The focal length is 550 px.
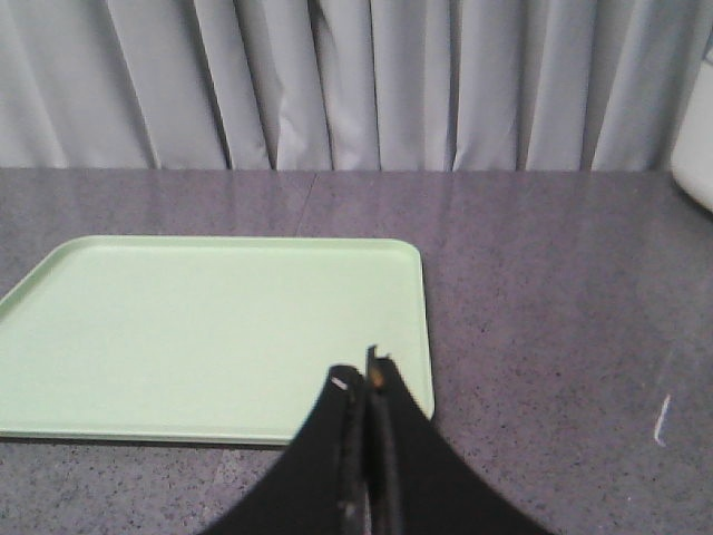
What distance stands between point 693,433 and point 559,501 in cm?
11.5

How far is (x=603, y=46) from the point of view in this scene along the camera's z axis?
2.237ft

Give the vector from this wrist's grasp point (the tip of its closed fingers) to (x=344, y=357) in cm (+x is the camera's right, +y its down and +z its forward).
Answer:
(-1.0, 4.9, 31.9)

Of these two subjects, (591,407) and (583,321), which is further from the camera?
(583,321)

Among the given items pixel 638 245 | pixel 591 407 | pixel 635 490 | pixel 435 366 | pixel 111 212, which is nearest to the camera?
pixel 635 490

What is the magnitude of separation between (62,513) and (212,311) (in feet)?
0.637

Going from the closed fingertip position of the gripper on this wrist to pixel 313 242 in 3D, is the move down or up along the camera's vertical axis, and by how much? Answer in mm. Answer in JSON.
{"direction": "up", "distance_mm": 45}

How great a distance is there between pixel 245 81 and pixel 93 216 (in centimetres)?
26.2

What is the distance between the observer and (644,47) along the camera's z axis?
2.189 feet

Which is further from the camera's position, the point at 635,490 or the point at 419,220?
the point at 419,220

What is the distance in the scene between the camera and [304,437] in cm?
8.4

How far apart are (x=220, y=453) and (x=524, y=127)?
58.4 cm

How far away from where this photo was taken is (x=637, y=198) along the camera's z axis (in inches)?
26.63

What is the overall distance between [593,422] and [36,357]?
424 millimetres

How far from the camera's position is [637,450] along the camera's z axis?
0.357 meters

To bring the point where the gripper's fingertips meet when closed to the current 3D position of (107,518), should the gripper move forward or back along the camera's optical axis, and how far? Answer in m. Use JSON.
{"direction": "forward", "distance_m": 0.209}

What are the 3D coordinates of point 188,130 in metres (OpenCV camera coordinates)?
(-0.230, -0.173, 0.773)

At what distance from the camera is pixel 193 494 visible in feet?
1.107

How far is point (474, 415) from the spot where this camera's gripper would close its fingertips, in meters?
0.293

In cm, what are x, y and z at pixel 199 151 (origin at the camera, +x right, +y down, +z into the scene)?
(-21.9, -14.9, 78.9)

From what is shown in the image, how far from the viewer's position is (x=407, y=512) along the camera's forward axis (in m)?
0.064

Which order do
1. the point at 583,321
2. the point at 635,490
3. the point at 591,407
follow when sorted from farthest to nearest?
the point at 583,321, the point at 591,407, the point at 635,490

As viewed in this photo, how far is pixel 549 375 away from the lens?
41.8 cm

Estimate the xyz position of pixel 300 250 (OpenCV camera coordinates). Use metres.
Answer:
(-0.056, -0.005, 0.577)

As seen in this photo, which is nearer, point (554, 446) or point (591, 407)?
point (554, 446)

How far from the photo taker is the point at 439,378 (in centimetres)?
41.7

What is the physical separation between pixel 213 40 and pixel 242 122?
109 mm
